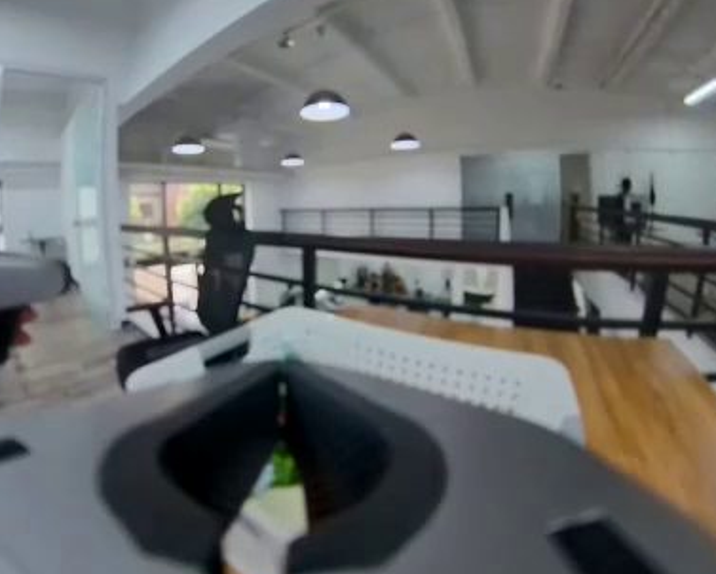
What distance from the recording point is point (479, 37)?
3455 millimetres

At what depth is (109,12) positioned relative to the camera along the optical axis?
1.16 meters

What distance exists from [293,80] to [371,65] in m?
1.52

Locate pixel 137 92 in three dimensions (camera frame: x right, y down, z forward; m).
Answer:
(-1.741, -1.549, 1.490)

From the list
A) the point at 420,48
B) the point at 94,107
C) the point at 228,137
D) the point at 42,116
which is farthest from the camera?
the point at 228,137

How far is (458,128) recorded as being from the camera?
559.6cm

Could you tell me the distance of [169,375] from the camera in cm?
24.8

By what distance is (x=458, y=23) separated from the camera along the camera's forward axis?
302.3 cm

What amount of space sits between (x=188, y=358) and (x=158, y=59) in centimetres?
237.0

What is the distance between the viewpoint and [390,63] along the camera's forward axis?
421.4 centimetres

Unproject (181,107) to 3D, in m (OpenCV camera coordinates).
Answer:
(-3.561, -3.683, 4.345)

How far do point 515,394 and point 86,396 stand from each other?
2130mm

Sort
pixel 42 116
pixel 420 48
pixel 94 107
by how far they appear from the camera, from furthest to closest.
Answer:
pixel 420 48 > pixel 94 107 > pixel 42 116

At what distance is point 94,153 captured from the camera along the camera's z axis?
5.329 ft

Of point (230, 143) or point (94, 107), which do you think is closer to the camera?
point (94, 107)

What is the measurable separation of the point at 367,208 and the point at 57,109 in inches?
259.04

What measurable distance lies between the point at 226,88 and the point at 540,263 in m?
5.87

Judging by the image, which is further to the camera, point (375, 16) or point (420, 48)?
point (420, 48)

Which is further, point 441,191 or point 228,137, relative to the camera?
point 441,191

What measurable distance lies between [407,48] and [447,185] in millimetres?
3230

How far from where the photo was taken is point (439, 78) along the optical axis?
15.902 ft

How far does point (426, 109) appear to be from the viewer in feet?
18.64

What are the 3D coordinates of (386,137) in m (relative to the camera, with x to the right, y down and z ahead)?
(0.802, -3.428, 6.202)
